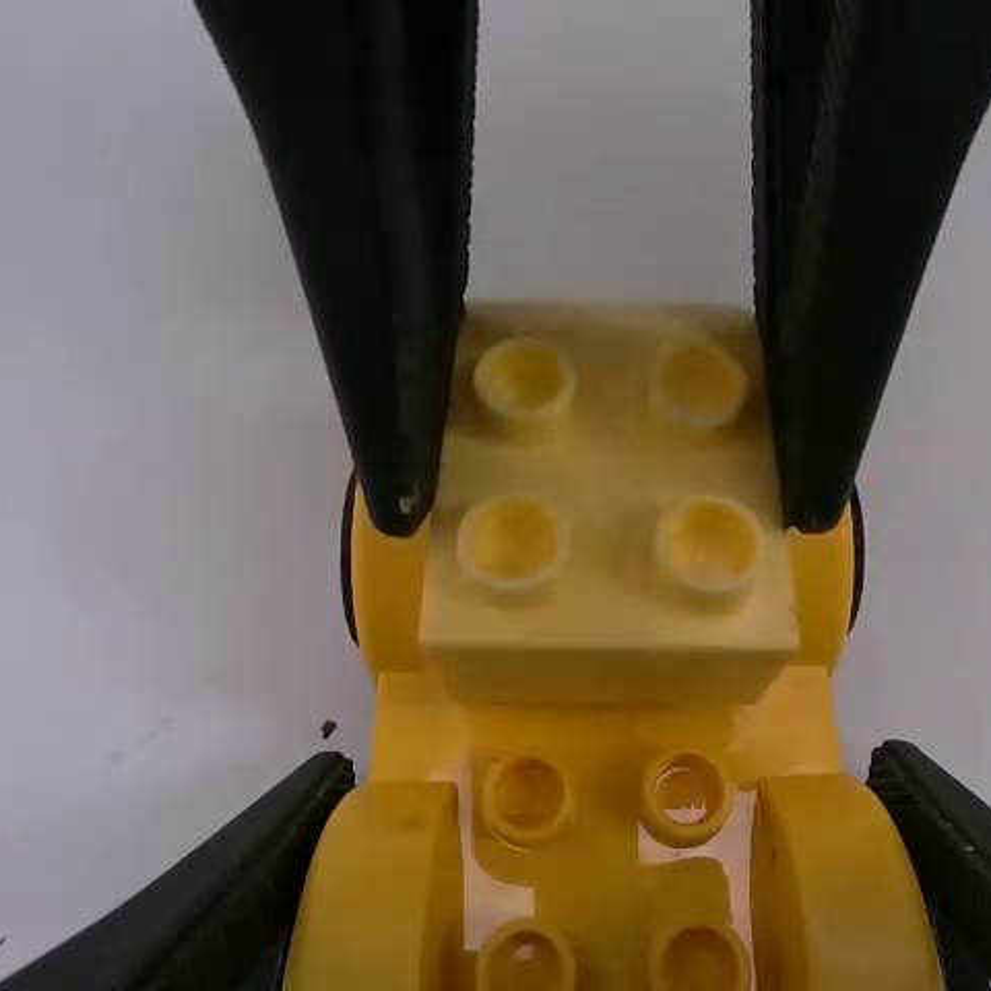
The chassis located at (628, 909) sits 1.7 cm from the gripper's fingertips.
